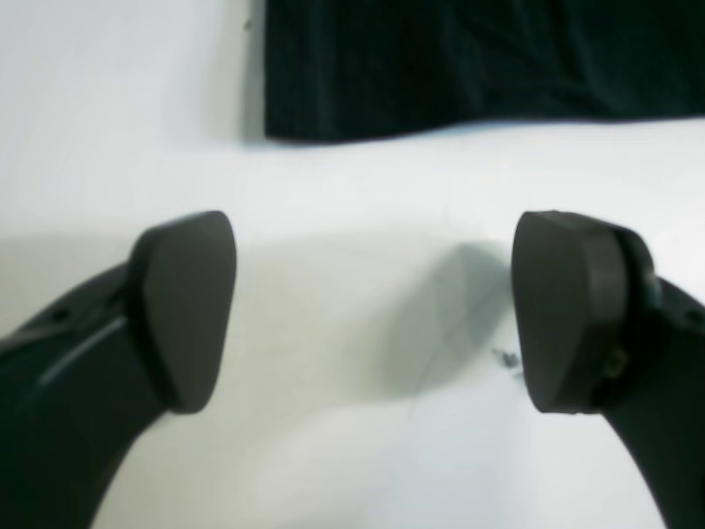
Operator: How far is the spot at (211, 417) from where the picture was taken?
Robot: It's about 0.121 m away.
Operator: From the camera's viewpoint, is the spot at (55, 337) closer in than the spot at (88, 69)? Write 1 for yes and 0 for no.
Robot: 1
Operator: Let me know the depth of the spot at (229, 354).
Robot: Somewhere near 0.124 m.
Operator: From the camera, how far is the spot at (614, 408)?
Robot: 0.075 m.
Operator: hey which is further back, the spot at (456, 28) or the spot at (537, 435)
Robot: The spot at (456, 28), by depth.
